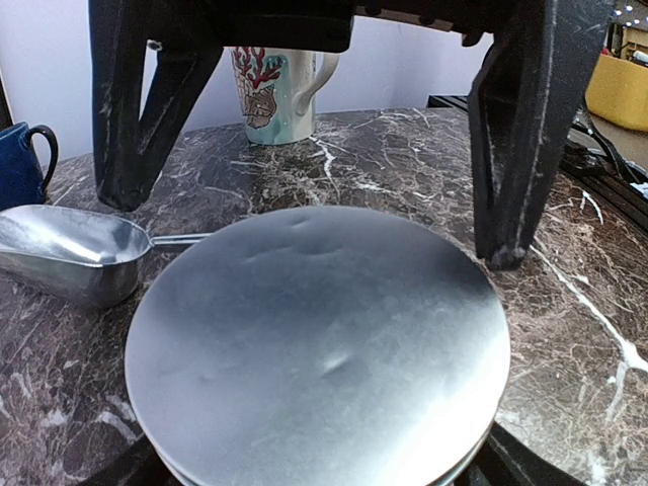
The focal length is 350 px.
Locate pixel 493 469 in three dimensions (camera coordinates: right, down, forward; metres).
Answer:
(0.041, 0.052, 0.061)

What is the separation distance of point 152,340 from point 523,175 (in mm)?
82

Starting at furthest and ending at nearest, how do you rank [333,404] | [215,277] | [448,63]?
[448,63]
[215,277]
[333,404]

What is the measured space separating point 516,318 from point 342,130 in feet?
0.90

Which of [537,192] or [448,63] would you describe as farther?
[448,63]

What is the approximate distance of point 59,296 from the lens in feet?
0.45

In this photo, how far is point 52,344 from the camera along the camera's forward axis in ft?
0.46

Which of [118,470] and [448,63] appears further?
[448,63]

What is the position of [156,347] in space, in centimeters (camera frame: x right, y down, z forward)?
(-3.2, 2.1, 6.2)

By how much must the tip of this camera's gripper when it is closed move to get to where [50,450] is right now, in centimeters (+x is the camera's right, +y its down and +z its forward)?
(-11.1, 3.0, 0.2)

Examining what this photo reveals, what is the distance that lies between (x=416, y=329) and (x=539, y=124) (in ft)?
0.16

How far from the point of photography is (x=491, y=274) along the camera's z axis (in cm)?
17.0

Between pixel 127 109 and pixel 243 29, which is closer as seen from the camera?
pixel 127 109

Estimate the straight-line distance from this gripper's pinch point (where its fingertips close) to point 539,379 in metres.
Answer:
0.09

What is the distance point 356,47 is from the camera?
44.5cm

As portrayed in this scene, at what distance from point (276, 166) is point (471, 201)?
0.524 ft

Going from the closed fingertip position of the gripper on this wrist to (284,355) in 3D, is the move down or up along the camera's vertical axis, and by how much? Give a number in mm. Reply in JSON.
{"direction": "up", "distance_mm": 34}

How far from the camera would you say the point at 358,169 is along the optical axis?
0.915ft

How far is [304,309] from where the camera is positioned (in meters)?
0.07

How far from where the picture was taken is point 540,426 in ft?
0.33

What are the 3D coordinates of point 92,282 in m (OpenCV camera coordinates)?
(-0.102, 0.018, 0.136)

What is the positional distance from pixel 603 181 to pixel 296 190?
298 mm

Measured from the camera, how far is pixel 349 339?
6.3 centimetres

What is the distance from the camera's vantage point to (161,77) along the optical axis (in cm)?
9.6

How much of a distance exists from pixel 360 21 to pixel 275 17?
0.41m

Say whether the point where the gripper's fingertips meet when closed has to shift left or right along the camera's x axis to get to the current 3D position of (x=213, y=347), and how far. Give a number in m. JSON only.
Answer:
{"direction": "left", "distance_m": 0.022}

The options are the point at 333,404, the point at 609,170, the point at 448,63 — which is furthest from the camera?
the point at 448,63
